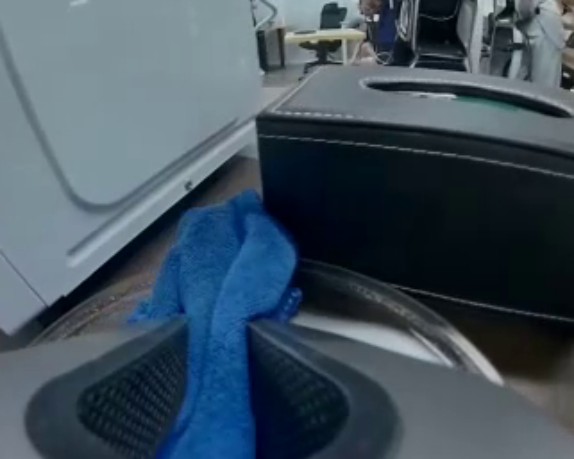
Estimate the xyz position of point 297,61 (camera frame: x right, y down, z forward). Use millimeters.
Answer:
(251, -2379, 3474)

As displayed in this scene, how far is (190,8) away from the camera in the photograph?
0.15 meters

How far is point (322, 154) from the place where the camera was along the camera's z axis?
0.11 m

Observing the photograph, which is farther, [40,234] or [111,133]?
[111,133]

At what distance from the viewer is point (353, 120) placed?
104 millimetres

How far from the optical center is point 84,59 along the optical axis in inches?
3.77

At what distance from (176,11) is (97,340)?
0.20m

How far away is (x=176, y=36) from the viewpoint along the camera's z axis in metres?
0.14

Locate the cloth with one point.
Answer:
(222, 265)

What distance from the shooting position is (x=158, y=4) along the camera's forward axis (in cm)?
12.1

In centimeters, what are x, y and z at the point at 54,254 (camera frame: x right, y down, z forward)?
(-12.8, 1.9, 11.7)

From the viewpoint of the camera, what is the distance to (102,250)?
0.15 metres

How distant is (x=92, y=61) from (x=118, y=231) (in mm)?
108

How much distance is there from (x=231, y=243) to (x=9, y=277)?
0.12m

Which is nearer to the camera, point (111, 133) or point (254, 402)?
point (254, 402)

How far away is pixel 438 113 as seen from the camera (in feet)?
0.35

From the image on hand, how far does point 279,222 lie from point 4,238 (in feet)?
0.48

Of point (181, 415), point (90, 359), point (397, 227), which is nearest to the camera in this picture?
point (90, 359)
